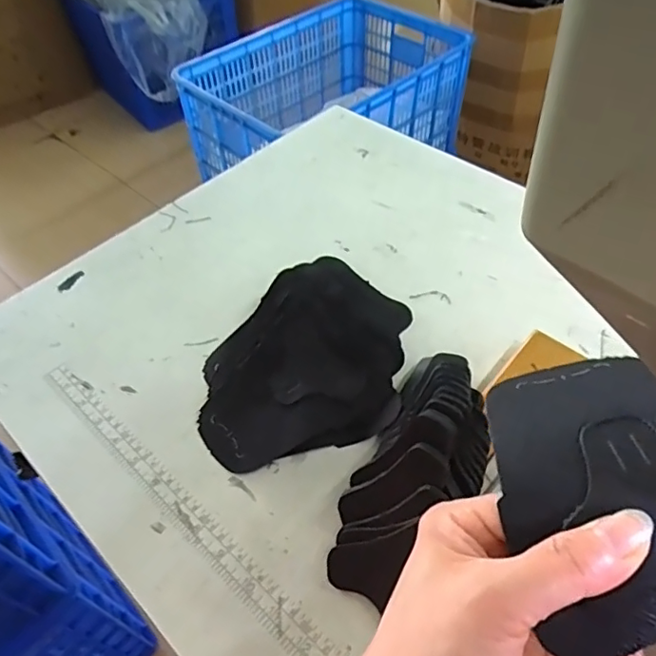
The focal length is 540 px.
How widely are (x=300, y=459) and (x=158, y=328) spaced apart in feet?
0.608

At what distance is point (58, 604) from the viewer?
0.699 meters

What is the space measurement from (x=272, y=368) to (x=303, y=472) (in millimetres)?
92

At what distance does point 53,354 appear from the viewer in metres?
0.489

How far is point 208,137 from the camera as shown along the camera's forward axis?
1.268m

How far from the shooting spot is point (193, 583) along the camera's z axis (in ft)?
1.201

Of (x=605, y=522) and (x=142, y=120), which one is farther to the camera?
(x=142, y=120)

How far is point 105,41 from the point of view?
6.275 ft

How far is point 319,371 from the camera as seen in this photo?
456 mm

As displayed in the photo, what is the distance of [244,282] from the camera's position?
0.542 metres

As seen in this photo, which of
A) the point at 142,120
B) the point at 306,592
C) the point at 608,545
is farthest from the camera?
the point at 142,120

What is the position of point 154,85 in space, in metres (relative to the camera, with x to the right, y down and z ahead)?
(-0.610, -0.855, 1.910)

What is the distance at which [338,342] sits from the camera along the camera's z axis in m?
0.468

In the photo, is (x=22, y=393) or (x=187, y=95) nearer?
(x=22, y=393)

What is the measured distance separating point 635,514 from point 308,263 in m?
0.382

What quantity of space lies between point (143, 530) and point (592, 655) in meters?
0.305

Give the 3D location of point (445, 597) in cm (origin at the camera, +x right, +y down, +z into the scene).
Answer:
(4.2, 9.6, 19.3)

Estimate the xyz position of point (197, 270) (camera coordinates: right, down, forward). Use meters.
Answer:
(-0.134, -0.059, 0.558)

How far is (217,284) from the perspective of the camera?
0.542 metres

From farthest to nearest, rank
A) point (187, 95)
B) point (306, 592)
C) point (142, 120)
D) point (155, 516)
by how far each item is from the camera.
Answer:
point (142, 120)
point (187, 95)
point (155, 516)
point (306, 592)

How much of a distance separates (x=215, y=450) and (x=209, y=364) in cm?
8.5

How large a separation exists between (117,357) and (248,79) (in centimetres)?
102.2

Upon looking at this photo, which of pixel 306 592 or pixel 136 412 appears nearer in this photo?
pixel 306 592
